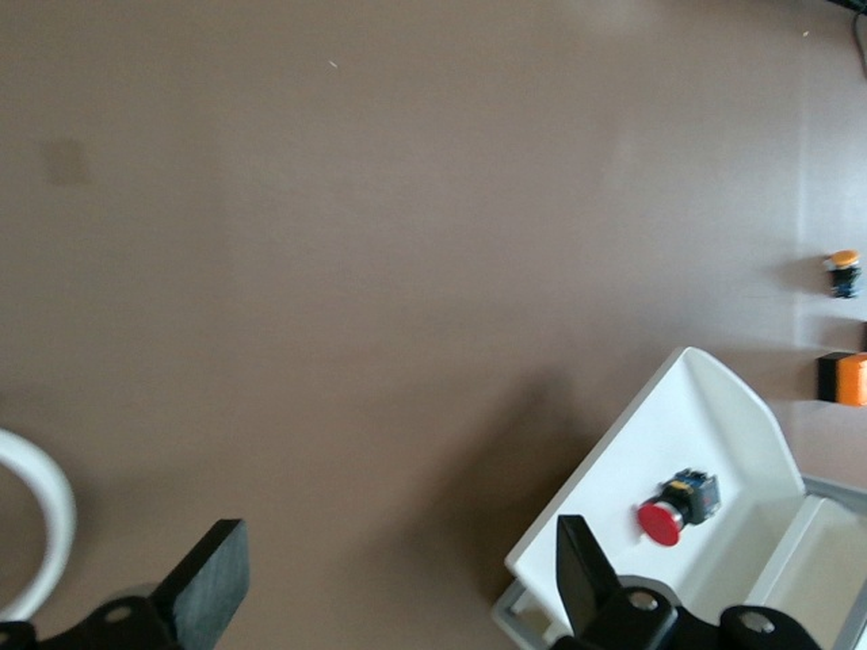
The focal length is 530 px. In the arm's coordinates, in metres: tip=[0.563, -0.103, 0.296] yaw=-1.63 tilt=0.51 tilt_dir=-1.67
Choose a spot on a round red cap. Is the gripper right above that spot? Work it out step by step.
Round red cap: at (657, 517)
Where the gripper would land: (243, 374)
Error right in the picture ≈ 0.299 m
Error up in the picture ≈ -0.129 m
Picture right, in the arm's axes = (cos(yaw), sin(yaw)) = (cos(-1.63), sin(-1.63)) = (-0.059, -0.998)
Picture up, in the arm's axes = (-sin(yaw), cos(yaw)) = (0.998, -0.059)
Move = error right × picture right + error up × picture up = 0.299 × (-0.059, -0.998) + (-0.129) × (0.998, -0.059) = (-0.146, -0.291) m
New position = tip + move = (0.563, -0.103) + (-0.146, -0.291) = (0.417, -0.394) m
Length of the move = √((-0.146)² + (-0.291)²) = 0.326 m
Lined up (within 0.02 m)? 0.326 ≥ 0.02, so no
